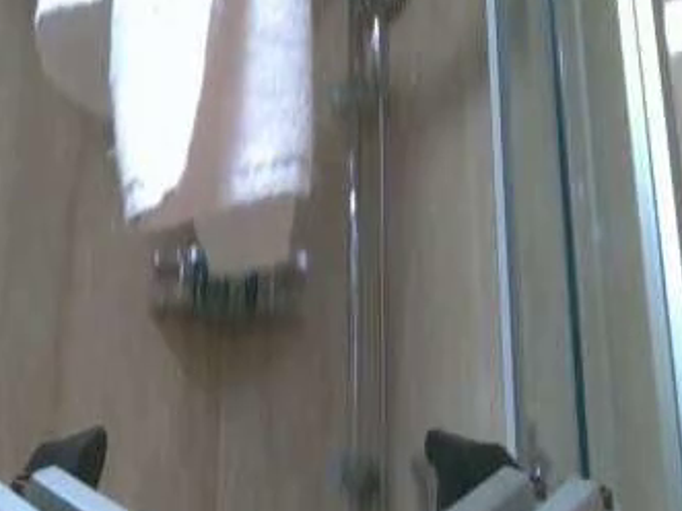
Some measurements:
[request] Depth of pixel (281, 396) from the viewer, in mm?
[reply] 1287 mm
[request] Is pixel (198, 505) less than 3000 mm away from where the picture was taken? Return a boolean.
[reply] true
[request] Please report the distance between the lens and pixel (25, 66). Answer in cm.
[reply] 109.5 cm
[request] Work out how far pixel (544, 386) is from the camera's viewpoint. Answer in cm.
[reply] 57.6 cm
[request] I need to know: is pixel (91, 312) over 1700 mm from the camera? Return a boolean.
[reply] false
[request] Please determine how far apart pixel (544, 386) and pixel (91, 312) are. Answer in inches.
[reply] 33.2 in
